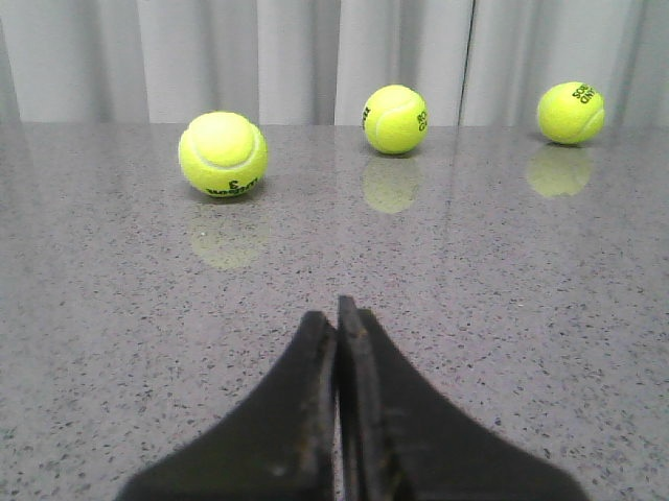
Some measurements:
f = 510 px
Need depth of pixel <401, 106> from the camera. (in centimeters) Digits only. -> 50.2
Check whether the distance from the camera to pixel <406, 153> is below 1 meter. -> yep
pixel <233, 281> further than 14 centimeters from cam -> yep
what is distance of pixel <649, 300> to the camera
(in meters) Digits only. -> 0.283
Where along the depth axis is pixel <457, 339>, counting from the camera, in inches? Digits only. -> 9.9
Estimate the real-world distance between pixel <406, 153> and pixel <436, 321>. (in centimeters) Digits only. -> 30.6
